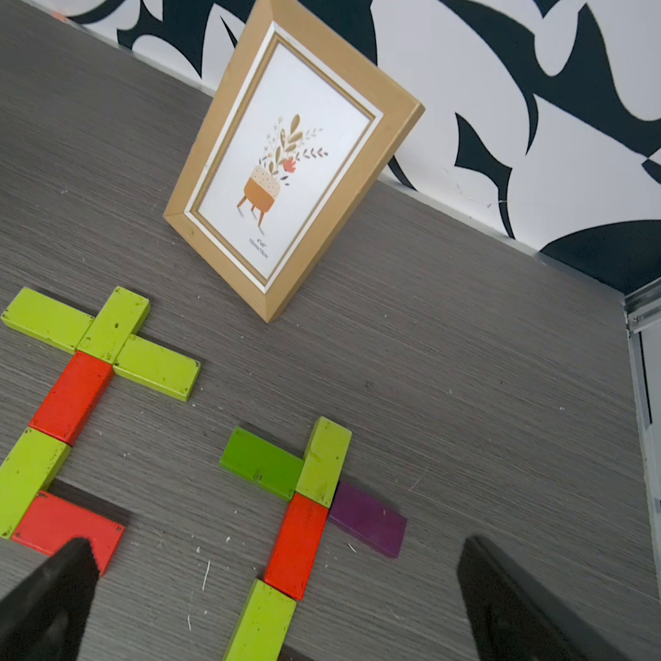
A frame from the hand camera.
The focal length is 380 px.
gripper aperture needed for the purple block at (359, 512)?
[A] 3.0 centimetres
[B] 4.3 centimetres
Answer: [A] 3.0 centimetres
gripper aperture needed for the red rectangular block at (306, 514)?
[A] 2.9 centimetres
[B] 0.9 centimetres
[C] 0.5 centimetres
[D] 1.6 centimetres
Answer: [A] 2.9 centimetres
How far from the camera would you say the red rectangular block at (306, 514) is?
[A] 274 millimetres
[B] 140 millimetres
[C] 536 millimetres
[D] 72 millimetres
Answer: [A] 274 millimetres
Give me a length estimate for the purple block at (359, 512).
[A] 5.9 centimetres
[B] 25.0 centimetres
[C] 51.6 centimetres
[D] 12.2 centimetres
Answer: [A] 5.9 centimetres
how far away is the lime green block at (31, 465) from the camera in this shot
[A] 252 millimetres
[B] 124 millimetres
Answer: [A] 252 millimetres
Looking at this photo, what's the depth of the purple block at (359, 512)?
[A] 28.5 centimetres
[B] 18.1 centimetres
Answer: [A] 28.5 centimetres
